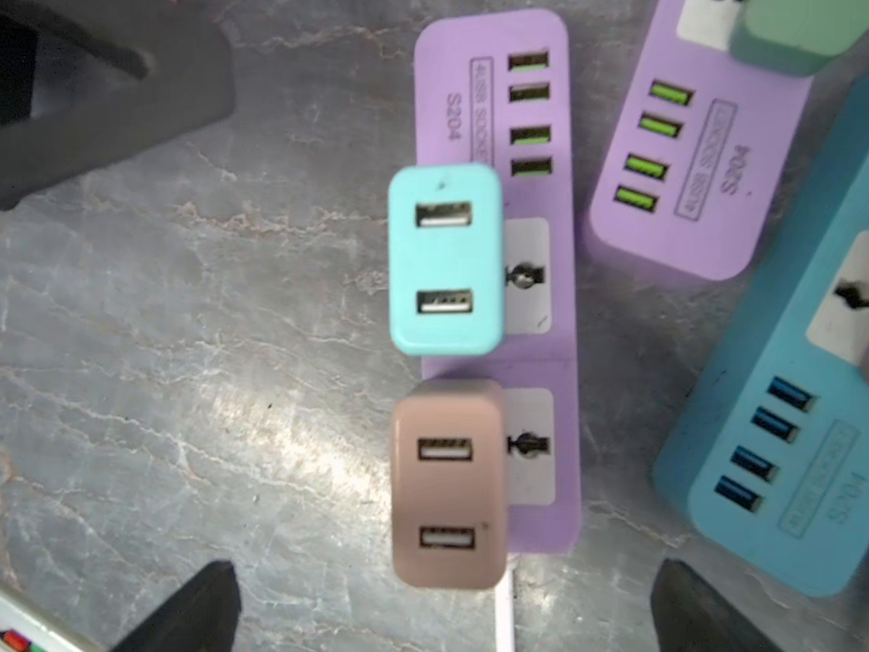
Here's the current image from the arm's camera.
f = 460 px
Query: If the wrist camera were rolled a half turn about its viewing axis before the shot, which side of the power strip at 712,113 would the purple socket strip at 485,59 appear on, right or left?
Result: Right.
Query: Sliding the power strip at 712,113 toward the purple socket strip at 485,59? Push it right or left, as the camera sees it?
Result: Left.
